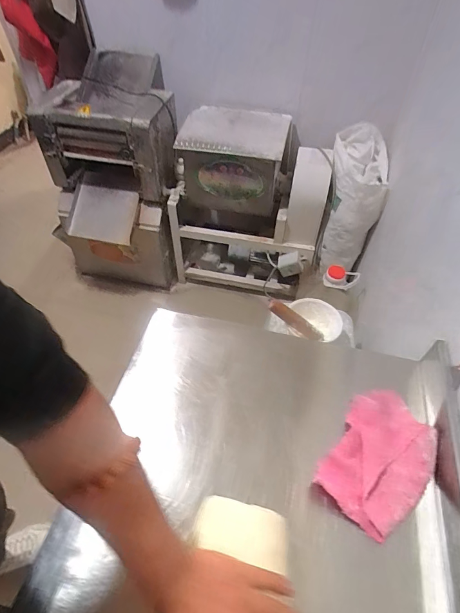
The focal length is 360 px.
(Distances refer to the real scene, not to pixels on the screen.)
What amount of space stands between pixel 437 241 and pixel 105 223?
4.568 feet

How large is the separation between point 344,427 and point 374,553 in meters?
0.188

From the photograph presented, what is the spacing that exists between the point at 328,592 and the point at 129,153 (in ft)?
4.741

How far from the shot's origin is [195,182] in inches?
60.47

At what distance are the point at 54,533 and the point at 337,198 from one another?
144.0cm

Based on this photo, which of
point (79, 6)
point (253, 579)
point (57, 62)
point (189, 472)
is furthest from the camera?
point (57, 62)

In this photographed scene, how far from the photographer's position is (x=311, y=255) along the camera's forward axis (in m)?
1.652

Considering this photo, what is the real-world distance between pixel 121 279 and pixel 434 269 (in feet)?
4.953

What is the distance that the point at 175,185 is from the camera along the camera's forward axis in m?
1.613

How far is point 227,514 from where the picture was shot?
0.484 m

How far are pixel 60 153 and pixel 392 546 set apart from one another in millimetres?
1675

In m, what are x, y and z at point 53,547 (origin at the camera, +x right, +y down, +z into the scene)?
(-0.261, 0.358, 0.531)

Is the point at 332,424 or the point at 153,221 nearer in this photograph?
the point at 332,424

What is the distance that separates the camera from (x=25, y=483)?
122.4 centimetres

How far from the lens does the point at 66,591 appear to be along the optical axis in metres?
0.496

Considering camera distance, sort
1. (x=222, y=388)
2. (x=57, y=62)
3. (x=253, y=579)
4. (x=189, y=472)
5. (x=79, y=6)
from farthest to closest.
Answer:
(x=57, y=62) > (x=79, y=6) > (x=222, y=388) > (x=189, y=472) > (x=253, y=579)

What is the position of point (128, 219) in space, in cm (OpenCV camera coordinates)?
(-45.1, -38.8, 159.3)

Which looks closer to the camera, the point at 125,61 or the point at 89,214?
the point at 125,61

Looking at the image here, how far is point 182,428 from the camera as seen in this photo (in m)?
0.663

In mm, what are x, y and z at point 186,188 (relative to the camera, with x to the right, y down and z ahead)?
(-191, -517, 1576)

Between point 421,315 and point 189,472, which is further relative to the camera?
point 421,315

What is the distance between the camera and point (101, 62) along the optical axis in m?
1.491

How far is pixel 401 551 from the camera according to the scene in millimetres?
535
